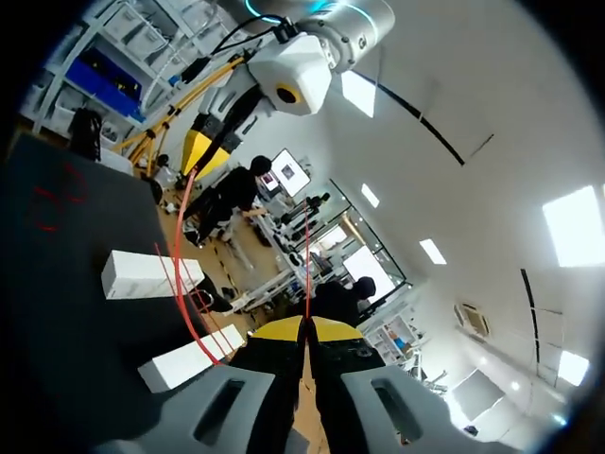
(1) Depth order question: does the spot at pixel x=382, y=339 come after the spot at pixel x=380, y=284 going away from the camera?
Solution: Yes.
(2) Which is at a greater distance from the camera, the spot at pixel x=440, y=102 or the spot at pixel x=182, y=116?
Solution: The spot at pixel x=182, y=116.
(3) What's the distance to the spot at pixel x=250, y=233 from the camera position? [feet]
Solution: Approx. 12.7 ft.
